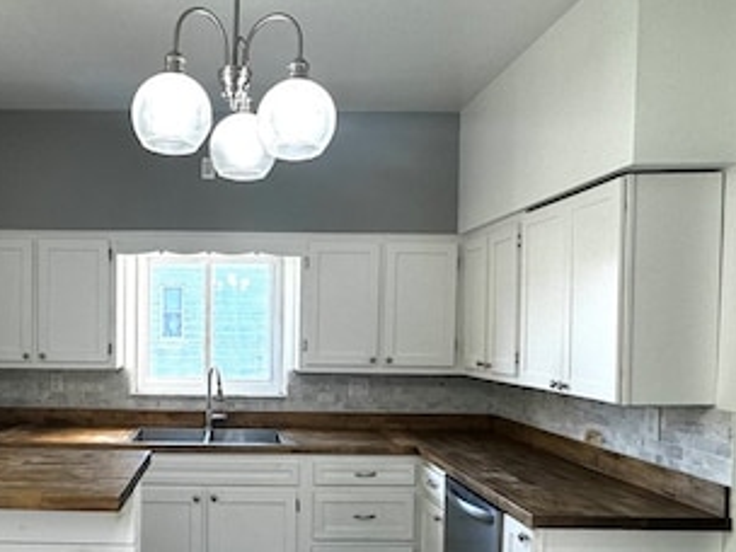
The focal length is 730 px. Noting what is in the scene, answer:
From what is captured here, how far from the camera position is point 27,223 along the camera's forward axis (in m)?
3.95

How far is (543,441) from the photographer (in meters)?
3.82

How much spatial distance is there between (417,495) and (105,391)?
187 cm

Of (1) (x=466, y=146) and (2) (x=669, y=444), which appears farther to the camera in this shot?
(1) (x=466, y=146)

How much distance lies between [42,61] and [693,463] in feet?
10.2

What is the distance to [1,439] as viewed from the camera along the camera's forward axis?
11.3 ft

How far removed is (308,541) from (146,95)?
107 inches

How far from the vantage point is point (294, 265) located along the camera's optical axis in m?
4.38

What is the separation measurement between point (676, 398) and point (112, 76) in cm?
277

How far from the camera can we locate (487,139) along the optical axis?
397 cm

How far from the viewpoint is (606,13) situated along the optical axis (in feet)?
9.35

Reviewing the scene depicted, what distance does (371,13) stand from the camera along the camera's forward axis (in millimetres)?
3020

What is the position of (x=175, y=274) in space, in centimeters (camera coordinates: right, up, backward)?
(-118, 1, -437)

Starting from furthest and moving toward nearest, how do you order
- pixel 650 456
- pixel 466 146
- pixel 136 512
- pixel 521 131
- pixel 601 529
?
pixel 466 146 > pixel 521 131 > pixel 650 456 > pixel 601 529 > pixel 136 512

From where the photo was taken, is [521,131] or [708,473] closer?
[708,473]

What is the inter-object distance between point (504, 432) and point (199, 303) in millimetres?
1907

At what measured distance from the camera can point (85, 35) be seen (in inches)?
119

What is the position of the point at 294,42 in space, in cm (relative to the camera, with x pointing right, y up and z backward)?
(-34, 98, -326)

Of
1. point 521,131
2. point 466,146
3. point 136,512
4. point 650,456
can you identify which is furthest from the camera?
point 466,146

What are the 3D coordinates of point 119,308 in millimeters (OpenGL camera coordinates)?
(-1445, -185, -4080)

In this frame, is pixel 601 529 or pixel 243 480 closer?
pixel 601 529

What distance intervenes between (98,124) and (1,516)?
2.74 m

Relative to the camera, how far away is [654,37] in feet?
8.76
